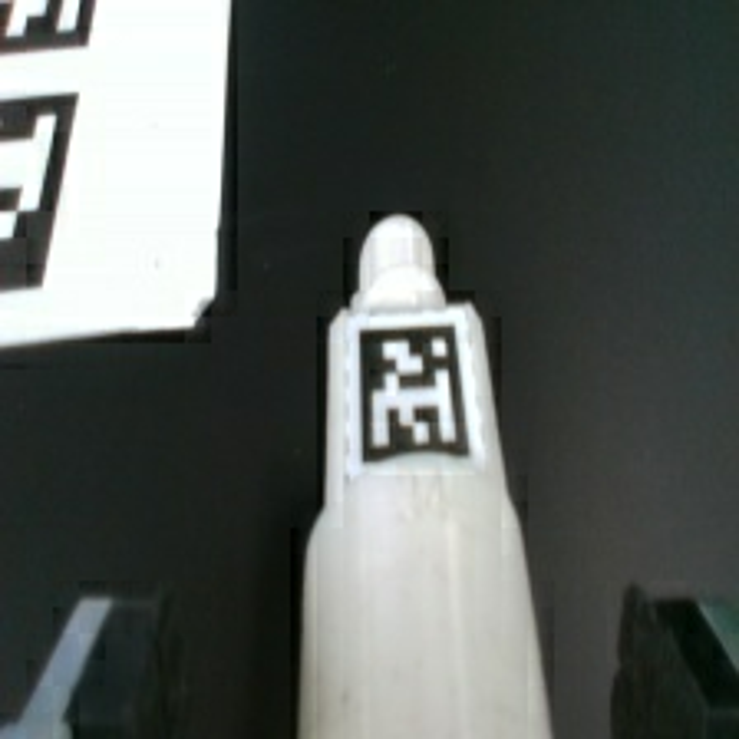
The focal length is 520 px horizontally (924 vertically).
**Question:** whats closer to the camera the surface at (x=364, y=87) or the surface at (x=47, y=493)
**Answer:** surface at (x=47, y=493)

**Question:** How far away does the surface at (x=648, y=324) sit from the point where this was shot? Measure in millimeters. No need to be exact. Leave out the unit.
**Answer:** 150

**Question:** Figure out whether the surface at (x=222, y=694) or the surface at (x=552, y=315) is nearer the camera.
**Answer:** surface at (x=222, y=694)

**Question:** Is the surface at (x=282, y=216) nearer to the point the photo was taken from than the surface at (x=397, y=443)?
**Answer:** no

